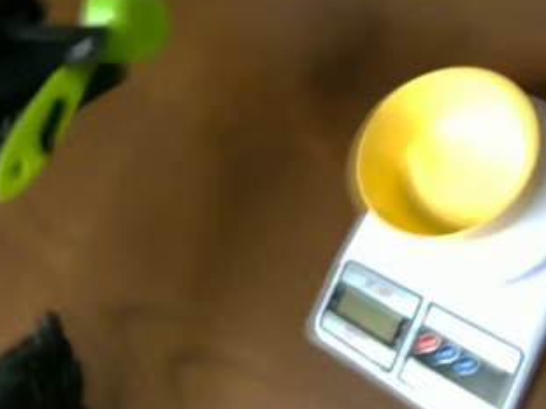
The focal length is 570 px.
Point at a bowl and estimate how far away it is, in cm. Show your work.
Pixel: (452, 153)
Endpoints: (351, 159), (540, 143)
Span in pixels = √((540 - 351)² + (159 - 143)²) = 190 px
True span ≈ 12.1 cm
Distance = focal length × true span / span in pixels = 570 × 12.1 / 190 = 36.3 cm
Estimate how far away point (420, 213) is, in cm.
39.0
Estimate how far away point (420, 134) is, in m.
0.404
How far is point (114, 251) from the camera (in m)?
0.598
